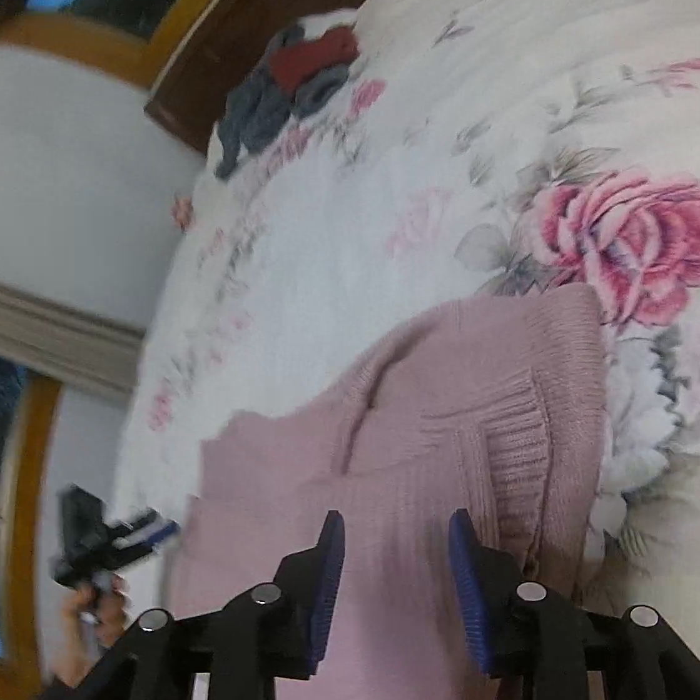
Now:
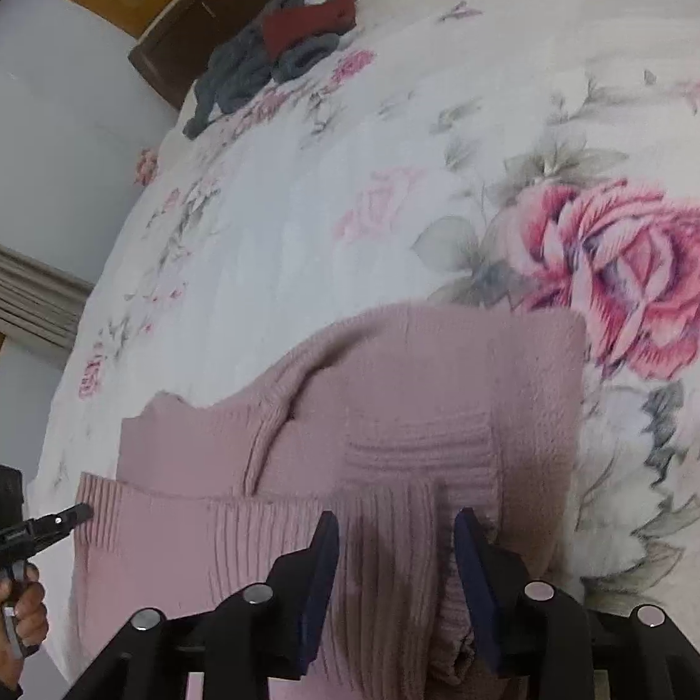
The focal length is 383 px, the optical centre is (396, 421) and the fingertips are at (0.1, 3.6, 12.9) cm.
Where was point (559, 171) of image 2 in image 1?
[563, 173]
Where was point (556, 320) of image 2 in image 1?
[573, 292]
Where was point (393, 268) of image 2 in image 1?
[441, 275]
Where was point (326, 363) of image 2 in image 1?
[396, 357]
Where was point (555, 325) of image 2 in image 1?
[573, 296]
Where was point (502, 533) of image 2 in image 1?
[552, 463]
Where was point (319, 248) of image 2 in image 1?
[373, 266]
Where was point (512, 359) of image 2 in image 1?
[543, 328]
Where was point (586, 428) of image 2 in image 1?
[610, 375]
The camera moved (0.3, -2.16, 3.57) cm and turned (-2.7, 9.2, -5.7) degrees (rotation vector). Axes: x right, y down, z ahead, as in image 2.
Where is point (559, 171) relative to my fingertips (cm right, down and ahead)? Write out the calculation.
Same point in image 1: (563, 173)
Lens distortion: too large to triangulate
Depth by eye: about 15.2 cm
Right of the camera: about 8.3 cm
Down from the camera: about -12.8 cm
From the fingertips = (right, down, depth) - fingertips = (8.3, -12.8, 15.2) - (0.1, 3.6, 12.9) = (8.2, -16.4, 2.3) cm
Between the fingers? no
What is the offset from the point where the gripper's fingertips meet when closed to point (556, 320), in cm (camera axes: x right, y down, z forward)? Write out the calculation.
Same point in image 1: (573, 292)
Lens distortion: too large to triangulate
Depth by eye: about 12.6 cm
Right of the camera: about 5.7 cm
Down from the camera: about -3.6 cm
From the fingertips = (right, down, depth) - fingertips = (5.7, -3.6, 12.6) - (0.1, 3.6, 12.9) = (5.6, -7.2, -0.3) cm
Between the fingers? no
